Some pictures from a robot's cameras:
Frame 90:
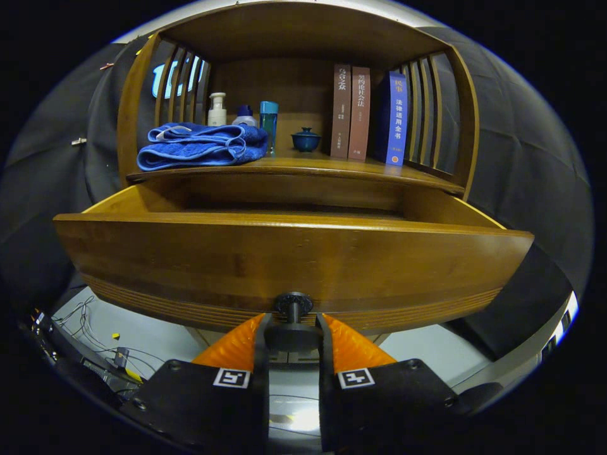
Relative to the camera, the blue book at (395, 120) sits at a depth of 345mm.
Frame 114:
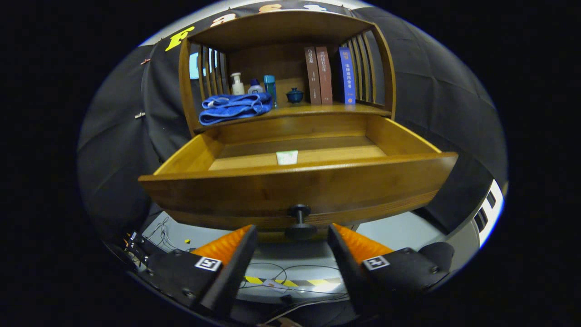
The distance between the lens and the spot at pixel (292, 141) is 453mm.
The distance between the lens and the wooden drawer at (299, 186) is 136mm.
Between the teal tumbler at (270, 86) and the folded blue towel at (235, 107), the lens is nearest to the folded blue towel.
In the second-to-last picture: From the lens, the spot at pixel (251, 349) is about 87mm away.
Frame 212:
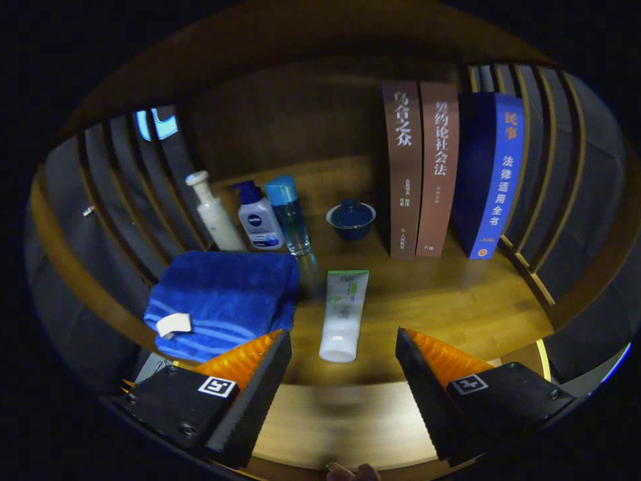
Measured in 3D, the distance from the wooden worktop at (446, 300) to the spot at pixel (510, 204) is 160mm.
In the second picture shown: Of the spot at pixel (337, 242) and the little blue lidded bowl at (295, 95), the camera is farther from the little blue lidded bowl at (295, 95).
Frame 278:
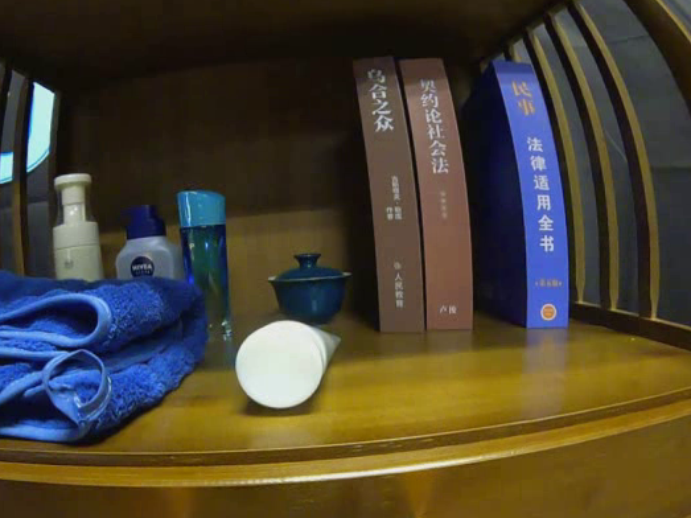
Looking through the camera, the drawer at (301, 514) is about 114mm away.
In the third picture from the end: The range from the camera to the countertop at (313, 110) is 330mm.
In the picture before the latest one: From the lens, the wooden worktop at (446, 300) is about 227mm away.
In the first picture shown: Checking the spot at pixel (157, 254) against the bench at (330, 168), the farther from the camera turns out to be the bench at (330, 168).
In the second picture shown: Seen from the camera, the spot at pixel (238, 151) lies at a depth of 437mm.
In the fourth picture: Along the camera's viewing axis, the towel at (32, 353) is 141mm out.
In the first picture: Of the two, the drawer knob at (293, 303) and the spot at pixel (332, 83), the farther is the spot at pixel (332, 83).
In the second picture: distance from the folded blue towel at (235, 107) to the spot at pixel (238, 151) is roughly 166mm
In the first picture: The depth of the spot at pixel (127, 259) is 120mm.
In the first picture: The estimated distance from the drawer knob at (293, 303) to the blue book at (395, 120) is 430mm.
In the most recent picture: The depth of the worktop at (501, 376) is 201mm.
